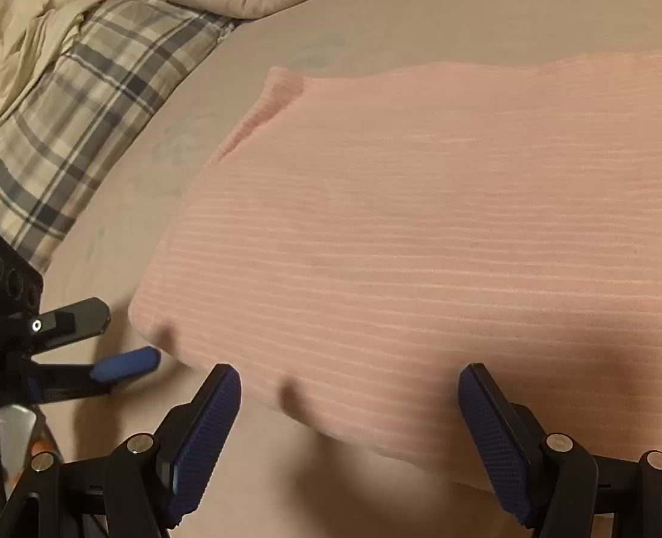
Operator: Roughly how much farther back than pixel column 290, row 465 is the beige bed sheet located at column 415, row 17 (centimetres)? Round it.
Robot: 13
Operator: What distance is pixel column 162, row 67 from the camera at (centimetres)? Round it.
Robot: 46
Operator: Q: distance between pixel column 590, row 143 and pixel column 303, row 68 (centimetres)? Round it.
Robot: 25
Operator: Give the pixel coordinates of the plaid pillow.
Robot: column 72, row 113
